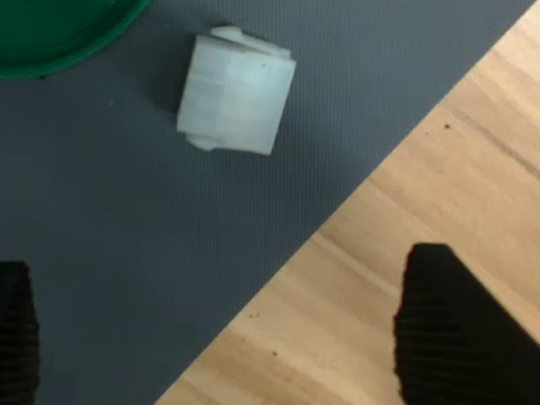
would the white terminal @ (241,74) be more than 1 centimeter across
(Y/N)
Y
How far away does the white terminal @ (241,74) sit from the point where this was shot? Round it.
approximately 0.19 meters
